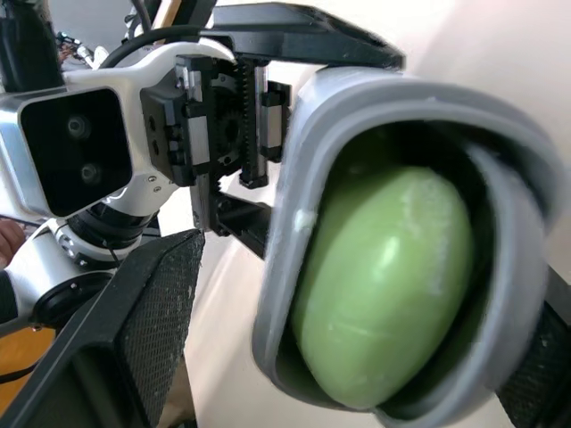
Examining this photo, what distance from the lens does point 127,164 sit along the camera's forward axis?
0.137 m

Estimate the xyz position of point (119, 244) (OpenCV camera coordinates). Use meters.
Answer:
(-0.133, 0.023, 0.275)

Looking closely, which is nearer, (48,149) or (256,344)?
(256,344)

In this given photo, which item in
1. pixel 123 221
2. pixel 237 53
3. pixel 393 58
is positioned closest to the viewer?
pixel 393 58

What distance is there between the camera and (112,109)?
12.7 cm

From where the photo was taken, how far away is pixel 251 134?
15.1 cm

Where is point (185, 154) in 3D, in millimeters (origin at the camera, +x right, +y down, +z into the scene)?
(-40, -24, 136)

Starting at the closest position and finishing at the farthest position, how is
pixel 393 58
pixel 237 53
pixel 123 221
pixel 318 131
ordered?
pixel 318 131 < pixel 393 58 < pixel 237 53 < pixel 123 221

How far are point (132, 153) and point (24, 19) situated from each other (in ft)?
0.189

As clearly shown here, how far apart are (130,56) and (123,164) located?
0.086 metres

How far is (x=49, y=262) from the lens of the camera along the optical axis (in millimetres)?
270

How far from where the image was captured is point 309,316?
2.44 inches

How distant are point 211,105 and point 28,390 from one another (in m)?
0.108

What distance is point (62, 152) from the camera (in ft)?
0.381

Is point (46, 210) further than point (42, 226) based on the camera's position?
No

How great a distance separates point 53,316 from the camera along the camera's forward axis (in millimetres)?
270

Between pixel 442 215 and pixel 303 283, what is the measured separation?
0.085ft

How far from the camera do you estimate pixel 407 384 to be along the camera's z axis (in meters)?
0.064

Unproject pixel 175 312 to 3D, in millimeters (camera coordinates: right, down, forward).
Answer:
(-25, 22, 77)

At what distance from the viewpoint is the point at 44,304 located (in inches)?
10.48

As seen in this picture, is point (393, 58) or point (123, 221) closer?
point (393, 58)

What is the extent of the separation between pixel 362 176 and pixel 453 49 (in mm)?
142

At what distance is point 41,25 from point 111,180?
5.3 centimetres
